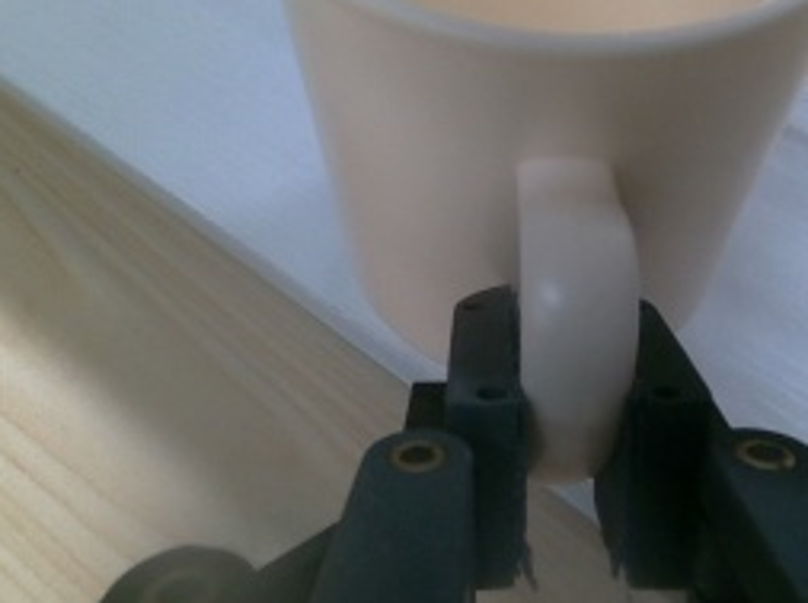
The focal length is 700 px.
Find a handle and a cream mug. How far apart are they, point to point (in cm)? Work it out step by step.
Handle: at (579, 260), depth ≈ 7.2 cm
Cream mug: at (557, 62), depth ≈ 7.1 cm
Difference across the image ≈ 2.0 cm
Depth difference = 7.2 − 7.1 = 0.1 cm
Distance = √(difference across the image² + depth difference²) = √(2.0² + 0.1²) = 2.0 cm
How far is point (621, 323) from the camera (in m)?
0.073
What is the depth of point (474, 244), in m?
0.098
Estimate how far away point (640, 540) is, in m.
0.079
